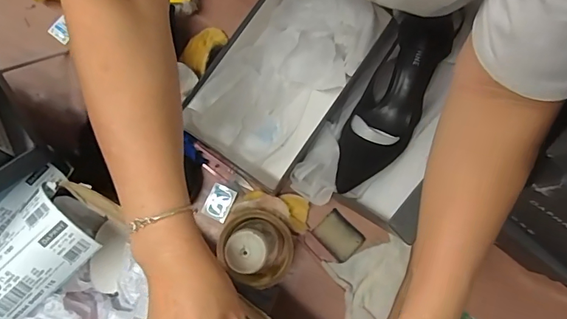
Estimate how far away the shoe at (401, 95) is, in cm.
55.6
